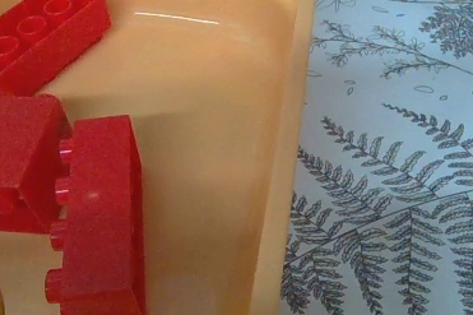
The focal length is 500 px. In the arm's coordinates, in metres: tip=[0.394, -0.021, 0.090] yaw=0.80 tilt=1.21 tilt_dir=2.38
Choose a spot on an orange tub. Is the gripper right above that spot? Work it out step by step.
Orange tub: at (292, 61)
Where the gripper would land: (248, 308)
Offset right in the image ~ 0.014 m
Offset up in the image ~ 0.071 m
Image right, in the arm's axes = (cos(yaw), sin(yaw)) = (cos(0.80), sin(0.80)) = (0.697, 0.717)
Image up, in the arm's axes = (-sin(yaw), cos(yaw)) = (-0.717, 0.697)
Move = offset right * image right + offset up * image up = 0.014 * (0.697, 0.717) + 0.071 * (-0.717, 0.697) = (-0.041, 0.060) m
New position = tip + move = (0.394, -0.021) + (-0.041, 0.060) = (0.353, 0.039) m
Length of the move = sqrt((-0.041)**2 + 0.060**2) = 0.073 m
Lined up (within 0.02 m)? 0.073 >= 0.02, so no
